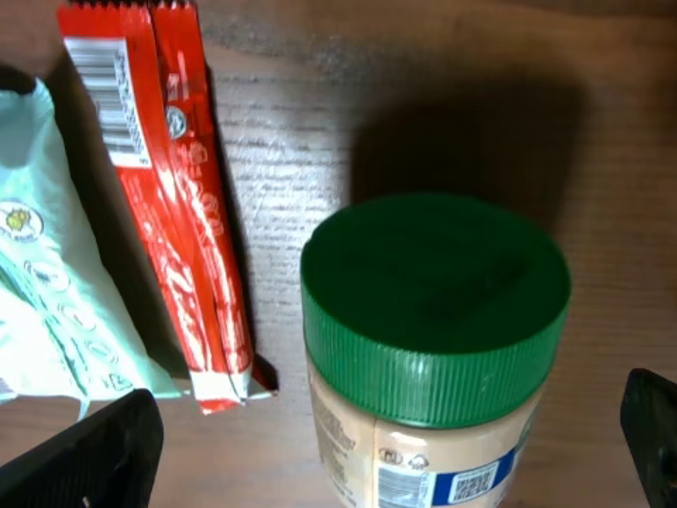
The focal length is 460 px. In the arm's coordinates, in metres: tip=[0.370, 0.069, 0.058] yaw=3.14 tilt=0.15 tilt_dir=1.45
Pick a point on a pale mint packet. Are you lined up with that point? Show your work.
Pale mint packet: at (34, 332)
Spot straight below the gripper: (379, 401)
Offset right in the image ≈ -0.118 m
Offset up in the image ≈ -0.027 m (measured parallel to the ground, though from here the point appears above the landing spot)
Image right, in the arm's axes = (cos(yaw), sin(yaw)) = (cos(3.14), sin(3.14)) = (-1.000, 0.002)
Image up, in the arm's axes = (-sin(yaw), cos(yaw)) = (-0.002, -1.000)
Move = offset right · image right + offset up · image up = -0.118 · (-1.000, 0.002) + (-0.027) · (-0.002, -1.000) = (0.118, 0.027) m
New position = tip + move = (0.370, 0.069) + (0.118, 0.027) = (0.488, 0.096) m
Length of the move = √(0.118² + 0.027²) = 0.121 m
Lined up (within 0.02 m)? 0.121 ≥ 0.02, so no
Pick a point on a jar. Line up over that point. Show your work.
Jar: at (437, 284)
Spot straight below the gripper: (379, 401)
Offset right in the image ≈ 0.013 m
Offset up in the image ≈ 0.017 m
Image right, in the arm's axes = (cos(yaw), sin(yaw)) = (cos(3.14), sin(3.14)) = (-1.000, 0.002)
Image up, in the arm's axes = (-sin(yaw), cos(yaw)) = (-0.002, -1.000)
Move = offset right · image right + offset up · image up = 0.013 · (-1.000, 0.002) + 0.017 · (-0.002, -1.000) = (-0.013, -0.017) m
New position = tip + move = (0.370, 0.069) + (-0.013, -0.017) = (0.357, 0.052) m
Length of the move = √((-0.013)² + (-0.017)²) = 0.021 m
Already lined up (within 0.02 m)? 0.021 ≥ 0.02, so no
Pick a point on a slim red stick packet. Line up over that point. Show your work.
Slim red stick packet: at (134, 43)
Spot straight below the gripper: (379, 401)
Offset right in the image ≈ -0.062 m
Offset up in the image ≈ 0.063 m
Image right, in the arm's axes = (cos(yaw), sin(yaw)) = (cos(3.14), sin(3.14)) = (-1.000, 0.002)
Image up, in the arm's axes = (-sin(yaw), cos(yaw)) = (-0.002, -1.000)
Move = offset right · image right + offset up · image up = -0.062 · (-1.000, 0.002) + 0.063 · (-0.002, -1.000) = (0.062, -0.063) m
New position = tip + move = (0.370, 0.069) + (0.062, -0.063) = (0.432, 0.006) m
Length of the move = √(0.062² + (-0.063)²) = 0.088 m
Already lined up (within 0.02 m)? 0.088 ≥ 0.02, so no
